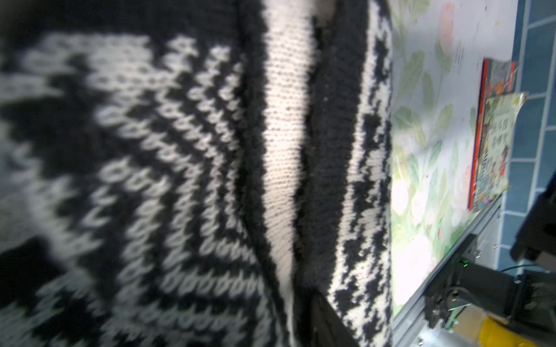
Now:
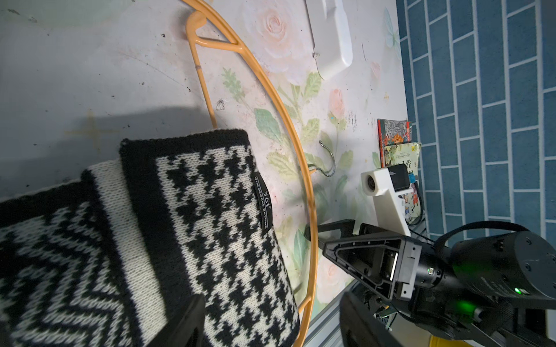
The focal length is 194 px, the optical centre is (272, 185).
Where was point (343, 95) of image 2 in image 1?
[455, 14]
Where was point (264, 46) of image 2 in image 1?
out of view
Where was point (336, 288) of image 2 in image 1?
[414, 284]
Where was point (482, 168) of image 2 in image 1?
out of view
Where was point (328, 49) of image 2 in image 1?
out of view
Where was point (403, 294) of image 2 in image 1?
moved
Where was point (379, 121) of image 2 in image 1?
[485, 60]
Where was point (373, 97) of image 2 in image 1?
[484, 21]
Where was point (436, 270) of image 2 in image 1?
moved
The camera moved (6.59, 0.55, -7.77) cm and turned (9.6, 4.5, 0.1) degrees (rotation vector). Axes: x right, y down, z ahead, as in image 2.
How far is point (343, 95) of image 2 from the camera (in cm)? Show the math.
Match in image 1: (455, 14)
Lens distortion: small, but non-square pixels can throw off triangulation
Depth by eye ~ 34.8 cm
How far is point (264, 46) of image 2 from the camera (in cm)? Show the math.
Match in image 1: out of view, so can't triangulate
Depth by eye ~ 24.6 cm
